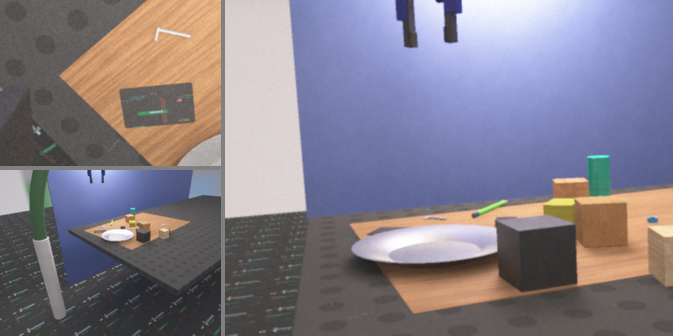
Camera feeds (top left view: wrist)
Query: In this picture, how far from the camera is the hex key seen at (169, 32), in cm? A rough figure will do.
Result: 38 cm, roughly.
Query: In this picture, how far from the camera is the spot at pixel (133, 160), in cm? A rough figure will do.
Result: 47 cm, roughly.
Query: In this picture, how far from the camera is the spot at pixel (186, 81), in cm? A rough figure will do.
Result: 41 cm, roughly.
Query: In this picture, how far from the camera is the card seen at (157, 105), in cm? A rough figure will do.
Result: 43 cm, roughly.
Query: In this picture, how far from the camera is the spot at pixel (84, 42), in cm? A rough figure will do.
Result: 40 cm, roughly.
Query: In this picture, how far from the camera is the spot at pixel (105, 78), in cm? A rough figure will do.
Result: 42 cm, roughly.
